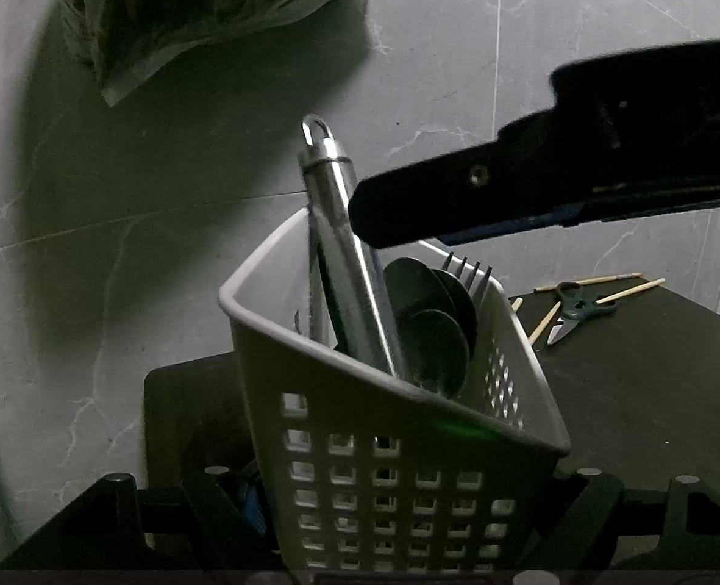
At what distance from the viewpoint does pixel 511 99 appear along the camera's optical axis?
1.430 feet

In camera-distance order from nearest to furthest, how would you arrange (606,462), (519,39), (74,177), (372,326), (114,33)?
(372,326) → (114,33) → (606,462) → (74,177) → (519,39)

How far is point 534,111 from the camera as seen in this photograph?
45.2 cm

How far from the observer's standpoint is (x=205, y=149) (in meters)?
0.344

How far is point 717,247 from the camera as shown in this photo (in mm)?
738

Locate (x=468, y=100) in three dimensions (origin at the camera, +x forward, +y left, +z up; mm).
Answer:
(417, -103, 193)

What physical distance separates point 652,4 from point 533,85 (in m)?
0.296

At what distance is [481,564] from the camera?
0.101 metres

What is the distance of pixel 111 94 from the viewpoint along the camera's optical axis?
223 mm

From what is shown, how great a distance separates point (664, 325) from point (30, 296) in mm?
664

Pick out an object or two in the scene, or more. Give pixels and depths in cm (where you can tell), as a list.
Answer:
- dark table [673, 385]: 33.9 cm
- steel-handled utensil [347, 251]: 15.2 cm
- fork [471, 278]

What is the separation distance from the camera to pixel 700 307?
1.684ft

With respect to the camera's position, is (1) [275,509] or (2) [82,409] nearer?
(1) [275,509]

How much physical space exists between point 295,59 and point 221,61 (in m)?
0.061

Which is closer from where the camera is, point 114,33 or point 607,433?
point 114,33

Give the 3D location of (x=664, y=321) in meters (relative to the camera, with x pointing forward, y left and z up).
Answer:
(0.468, -0.370, -0.027)

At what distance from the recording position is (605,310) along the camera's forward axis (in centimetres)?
48.4
